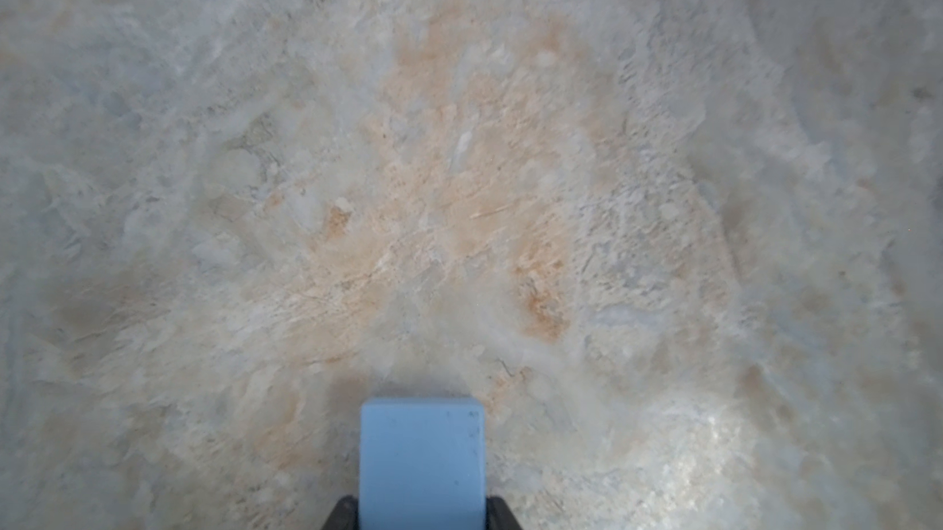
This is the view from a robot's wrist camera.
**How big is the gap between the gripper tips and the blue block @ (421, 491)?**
It's 1.3 centimeters.

